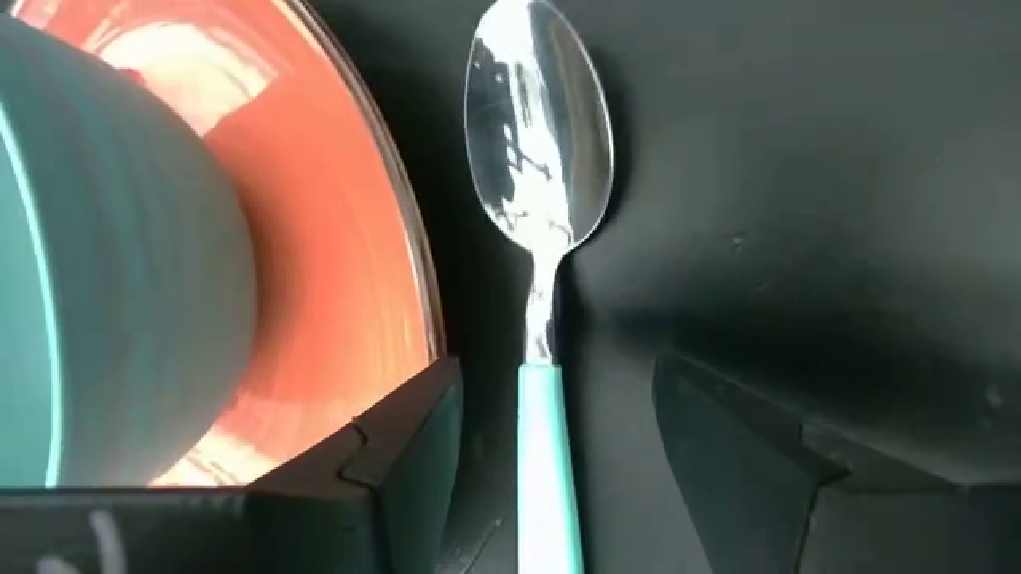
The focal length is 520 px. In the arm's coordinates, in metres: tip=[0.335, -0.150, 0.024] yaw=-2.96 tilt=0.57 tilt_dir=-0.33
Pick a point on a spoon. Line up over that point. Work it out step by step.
Spoon: at (541, 144)
Going straight down, the gripper lands at: (590, 367)
Error right in the image ≈ -0.008 m
Error up in the image ≈ 0.051 m
Image right, in the arm's axes = (cos(yaw), sin(yaw)) = (cos(-2.96), sin(-2.96)) = (-0.984, -0.181)
Image up, in the arm's axes = (-sin(yaw), cos(yaw)) = (0.181, -0.984)
Move = error right × image right + error up × image up = -0.008 × (-0.984, -0.181) + 0.051 × (0.181, -0.984) = (0.017, -0.049) m
Goal = tip + move = (0.335, -0.150) + (0.017, -0.049) = (0.352, -0.199) m
Length of the move = √(0.017² + (-0.049)²) = 0.052 m
Already lined up (within 0.02 m)? 0.052 ≥ 0.02, so no
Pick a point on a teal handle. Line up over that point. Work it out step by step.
Teal handle: at (543, 463)
Going straight down, the gripper lands at: (590, 367)
Error right in the image ≈ -0.007 m
Error up in the image ≈ -0.021 m
Image right, in the arm's axes = (cos(yaw), sin(yaw)) = (cos(-2.96), sin(-2.96)) = (-0.984, -0.181)
Image up, in the arm's axes = (-sin(yaw), cos(yaw)) = (0.181, -0.984)
Move = error right × image right + error up × image up = -0.007 × (-0.984, -0.181) + (-0.021) × (0.181, -0.984) = (0.003, 0.022) m
Goal = tip + move = (0.335, -0.150) + (0.003, 0.022) = (0.338, -0.128) m
Length of the move = √(0.003² + 0.022²) = 0.022 m
Already lined up (within 0.02 m)? 0.022 ≥ 0.02, so no
